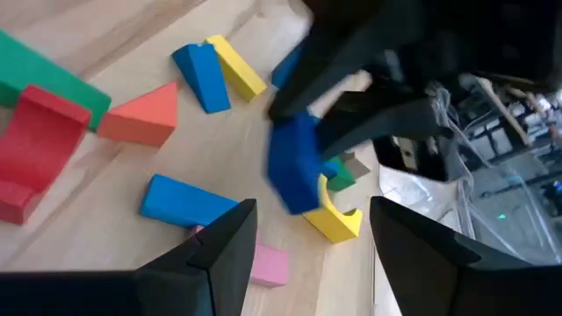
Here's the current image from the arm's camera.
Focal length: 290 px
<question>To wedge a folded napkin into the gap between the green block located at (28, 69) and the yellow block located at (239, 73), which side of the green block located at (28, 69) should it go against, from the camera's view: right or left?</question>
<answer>Right.</answer>
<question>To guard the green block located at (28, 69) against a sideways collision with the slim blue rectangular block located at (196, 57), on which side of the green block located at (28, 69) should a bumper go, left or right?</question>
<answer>Right.</answer>
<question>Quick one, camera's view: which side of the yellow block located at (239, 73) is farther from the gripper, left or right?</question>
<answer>Left.</answer>
